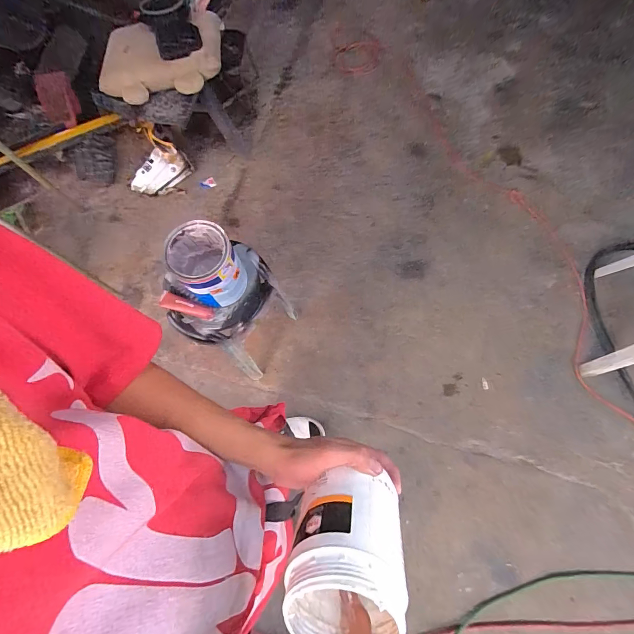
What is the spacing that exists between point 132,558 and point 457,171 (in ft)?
5.915

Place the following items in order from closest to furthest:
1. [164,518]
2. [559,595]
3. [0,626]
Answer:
[0,626] < [164,518] < [559,595]

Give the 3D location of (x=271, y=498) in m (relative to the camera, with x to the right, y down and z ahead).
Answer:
(-0.058, 0.231, 0.435)

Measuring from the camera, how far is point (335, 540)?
0.274 m

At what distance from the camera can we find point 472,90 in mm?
1809

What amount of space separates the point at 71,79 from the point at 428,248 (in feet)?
6.016

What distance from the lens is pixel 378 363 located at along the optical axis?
135.0 cm

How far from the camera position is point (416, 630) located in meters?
1.079

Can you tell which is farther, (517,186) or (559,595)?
(517,186)

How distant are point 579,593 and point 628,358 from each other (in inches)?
30.24

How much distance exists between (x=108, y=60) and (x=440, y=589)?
2106 millimetres

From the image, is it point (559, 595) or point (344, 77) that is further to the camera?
point (344, 77)

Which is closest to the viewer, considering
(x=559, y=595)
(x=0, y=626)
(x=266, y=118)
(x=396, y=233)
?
(x=0, y=626)

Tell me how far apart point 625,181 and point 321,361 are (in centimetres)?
164.1

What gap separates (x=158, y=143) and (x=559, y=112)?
1.968 m

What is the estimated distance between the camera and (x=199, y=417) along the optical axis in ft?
1.184

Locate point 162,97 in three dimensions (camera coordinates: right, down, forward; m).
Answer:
(-0.556, -0.787, 1.224)

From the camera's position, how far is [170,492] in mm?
274

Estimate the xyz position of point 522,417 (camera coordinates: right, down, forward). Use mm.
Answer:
(756, 369, 1256)

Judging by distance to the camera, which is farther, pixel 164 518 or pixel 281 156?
pixel 281 156

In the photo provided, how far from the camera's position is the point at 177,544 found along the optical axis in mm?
279

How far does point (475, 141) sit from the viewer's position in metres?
1.692

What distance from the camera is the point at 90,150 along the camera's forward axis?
5.267 ft
